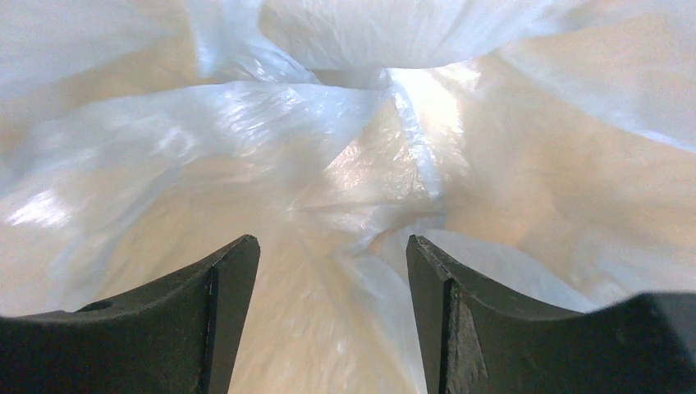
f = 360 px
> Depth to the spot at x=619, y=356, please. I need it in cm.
3.9
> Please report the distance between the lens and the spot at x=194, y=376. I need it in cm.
8.6
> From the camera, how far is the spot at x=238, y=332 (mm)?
122
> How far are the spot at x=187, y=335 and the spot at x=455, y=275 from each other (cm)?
6.9
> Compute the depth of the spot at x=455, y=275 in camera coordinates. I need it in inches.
3.8
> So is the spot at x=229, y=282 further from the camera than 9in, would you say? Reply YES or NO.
NO
